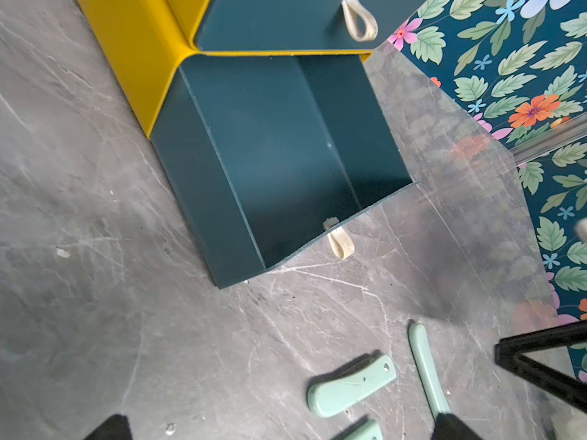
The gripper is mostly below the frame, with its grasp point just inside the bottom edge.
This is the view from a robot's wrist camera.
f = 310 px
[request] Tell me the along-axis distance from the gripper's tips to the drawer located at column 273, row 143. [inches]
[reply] ~8.5 in.
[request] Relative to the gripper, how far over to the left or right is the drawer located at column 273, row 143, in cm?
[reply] 1.3 cm left.
